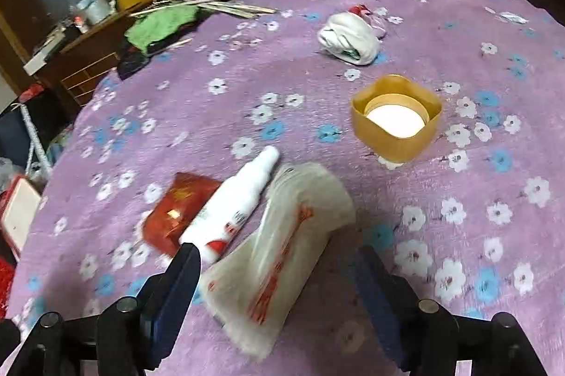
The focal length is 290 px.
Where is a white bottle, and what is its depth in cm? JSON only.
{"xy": [235, 206], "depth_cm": 19.3}
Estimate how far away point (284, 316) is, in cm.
15.4
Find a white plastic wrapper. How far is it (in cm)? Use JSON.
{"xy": [281, 248], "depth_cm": 15.9}
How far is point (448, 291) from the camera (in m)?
0.14
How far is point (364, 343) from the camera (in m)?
0.14
